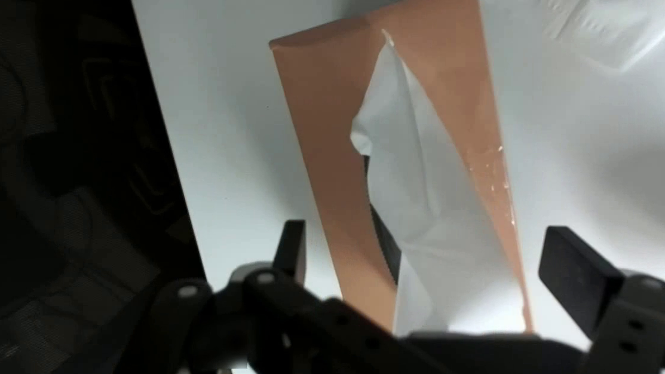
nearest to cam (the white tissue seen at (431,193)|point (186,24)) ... the white tissue seen at (431,193)
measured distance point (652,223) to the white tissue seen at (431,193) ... 28 centimeters
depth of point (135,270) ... 59 centimeters
